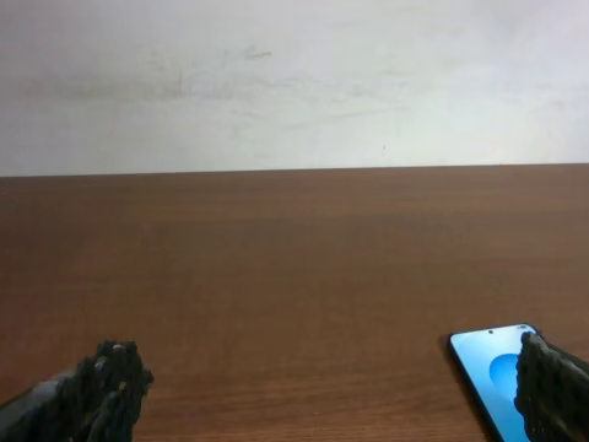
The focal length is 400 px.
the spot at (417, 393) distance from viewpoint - 27.4 cm
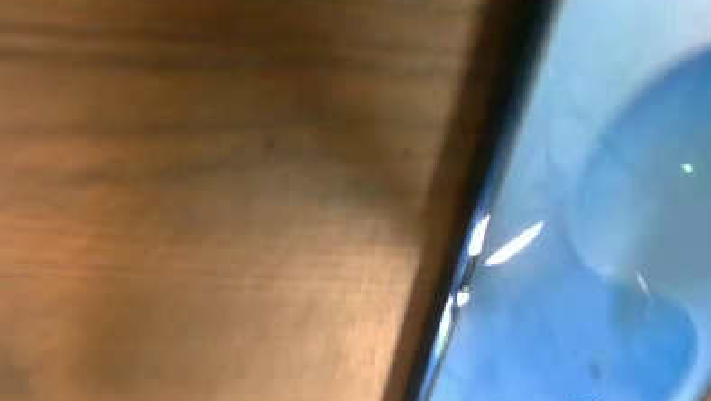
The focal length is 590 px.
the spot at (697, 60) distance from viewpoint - 9.6 cm
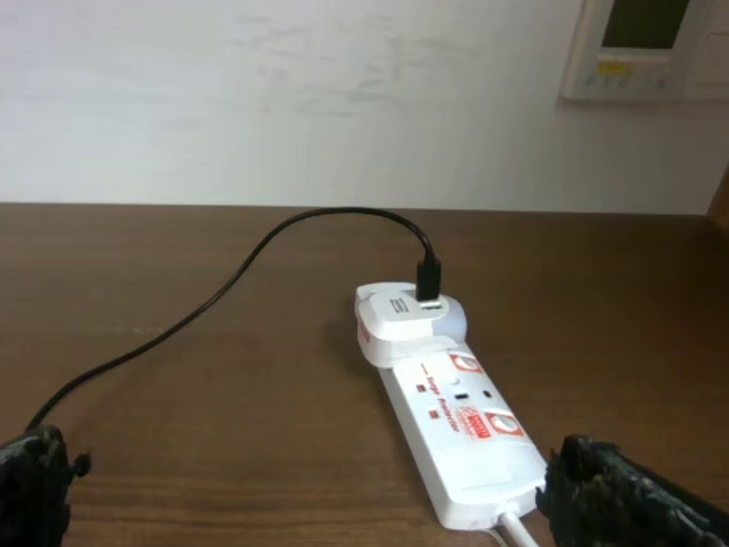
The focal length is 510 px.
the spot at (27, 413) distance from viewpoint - 30.3 cm
